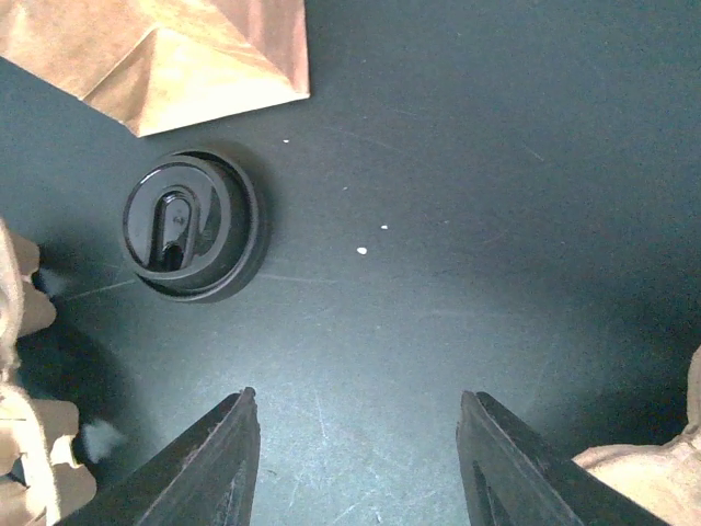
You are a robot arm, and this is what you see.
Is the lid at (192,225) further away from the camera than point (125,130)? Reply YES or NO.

NO

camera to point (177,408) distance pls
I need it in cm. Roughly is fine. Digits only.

25

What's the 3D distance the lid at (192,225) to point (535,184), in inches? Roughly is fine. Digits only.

7

